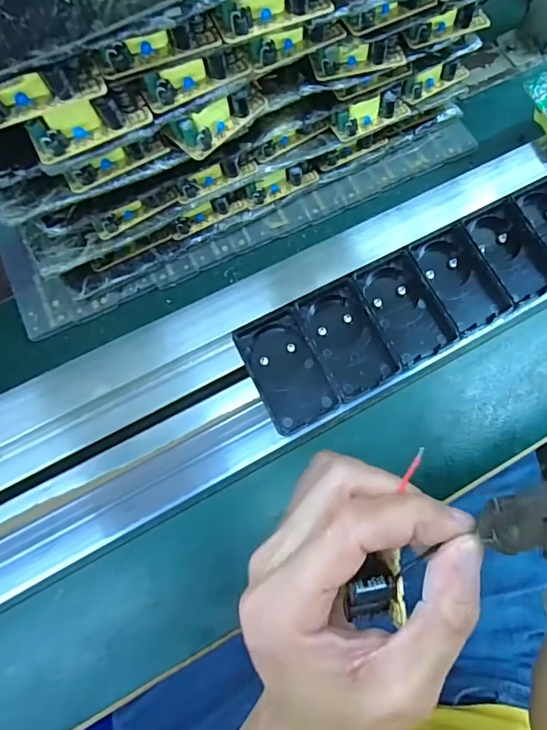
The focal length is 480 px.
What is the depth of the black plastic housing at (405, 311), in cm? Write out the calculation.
Endpoints: (377, 265), (430, 357)
Physical size: about 7.1 cm
Apparent size = sqrt((430 - 377)^2 + (357 - 265)^2) = 106 px
Distance = focal length * physical size / apparent size = 480 * 7.1 / 106 = 32.2 cm
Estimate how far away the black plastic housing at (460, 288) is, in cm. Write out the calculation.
Endpoints: (433, 236), (487, 324)
Physical size: about 7.0 cm
Apparent size = sqrt((487 - 433)^2 + (324 - 236)^2) = 103 px
Distance = focal length * physical size / apparent size = 480 * 7.0 / 103 = 32.6 cm
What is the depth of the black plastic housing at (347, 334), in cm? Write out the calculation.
Endpoints: (320, 290), (373, 390)
Physical size: about 7.3 cm
Apparent size = sqrt((373 - 320)^2 + (390 - 290)^2) = 113 px
Distance = focal length * physical size / apparent size = 480 * 7.3 / 113 = 31.0 cm
